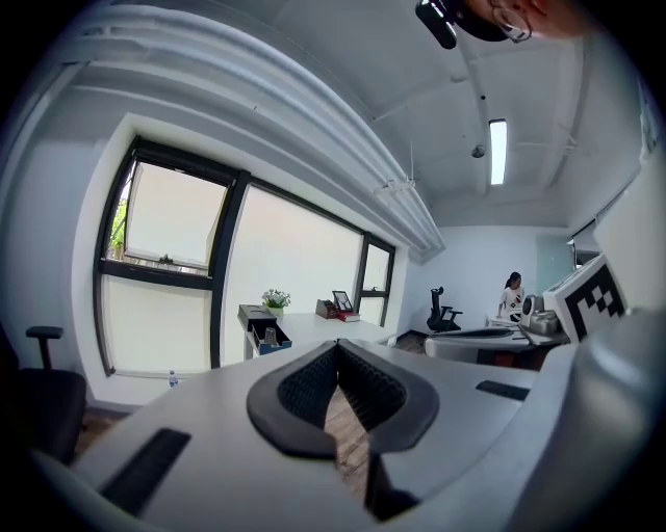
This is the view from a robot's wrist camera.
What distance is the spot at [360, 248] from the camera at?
~2.19 m

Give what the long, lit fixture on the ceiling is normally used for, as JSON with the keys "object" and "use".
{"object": "ceiling light", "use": "lighting the room"}

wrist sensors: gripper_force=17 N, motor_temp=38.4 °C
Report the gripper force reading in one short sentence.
The gripper force reading is 17 N.

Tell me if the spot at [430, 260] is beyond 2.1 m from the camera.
Yes

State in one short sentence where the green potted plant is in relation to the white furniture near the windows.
The potted plant is on top of the white furniture by the windows.

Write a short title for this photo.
Gripper's view of a bright office

